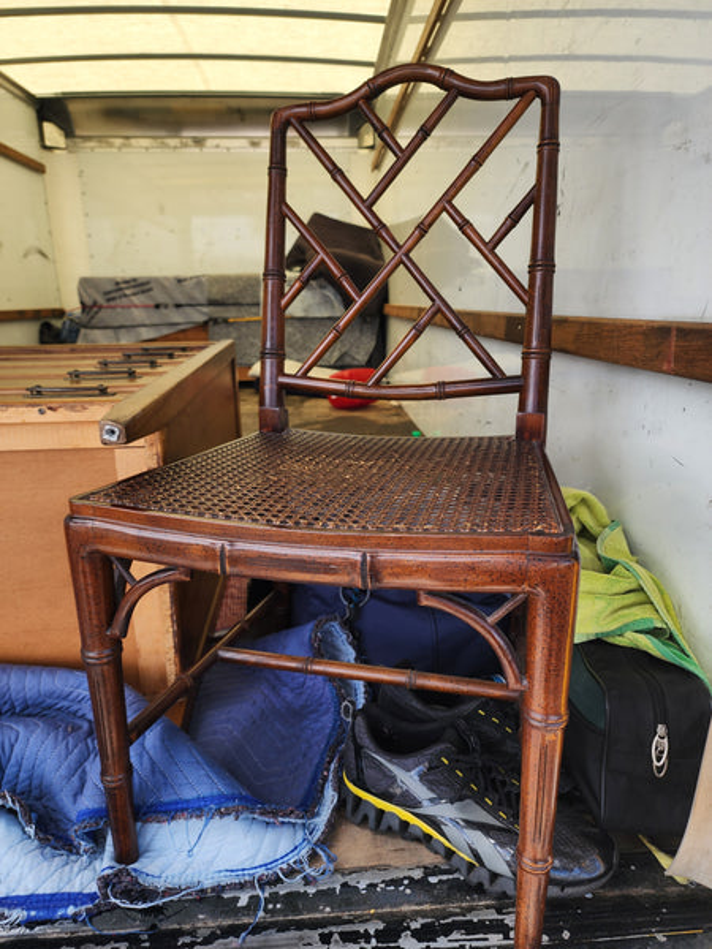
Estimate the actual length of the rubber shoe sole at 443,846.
296 mm

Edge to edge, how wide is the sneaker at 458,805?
109 mm

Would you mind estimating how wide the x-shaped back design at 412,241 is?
383 mm

